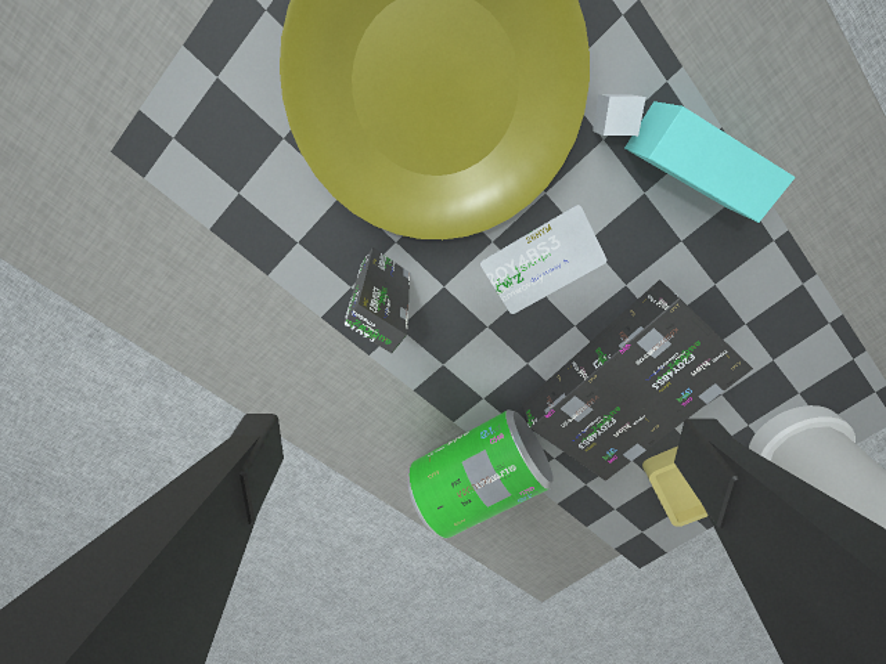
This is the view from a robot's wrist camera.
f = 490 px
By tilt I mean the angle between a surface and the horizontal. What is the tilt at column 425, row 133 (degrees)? Roughly 0 deg
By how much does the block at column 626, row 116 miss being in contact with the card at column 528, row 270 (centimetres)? Roughly 5.1cm
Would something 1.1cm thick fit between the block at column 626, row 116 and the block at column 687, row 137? No
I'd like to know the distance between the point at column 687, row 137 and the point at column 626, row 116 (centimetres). Roughly 4.0cm
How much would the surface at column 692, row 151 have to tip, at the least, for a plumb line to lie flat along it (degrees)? Roughly 90 deg
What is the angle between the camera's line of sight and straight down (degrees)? Roughly 29 deg
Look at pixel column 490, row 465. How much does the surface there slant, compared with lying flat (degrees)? Roughly 45 deg
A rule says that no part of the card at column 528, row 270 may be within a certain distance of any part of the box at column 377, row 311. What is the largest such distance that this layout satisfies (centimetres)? Roughly 5.5cm
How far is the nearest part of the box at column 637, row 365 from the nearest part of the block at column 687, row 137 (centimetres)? Roughly 6.8cm
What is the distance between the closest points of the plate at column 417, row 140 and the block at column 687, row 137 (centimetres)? Roughly 4.2cm
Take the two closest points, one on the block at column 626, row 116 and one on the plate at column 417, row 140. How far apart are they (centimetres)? Roughly 1.4cm
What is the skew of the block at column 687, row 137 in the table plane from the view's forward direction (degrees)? Roughly 59 deg
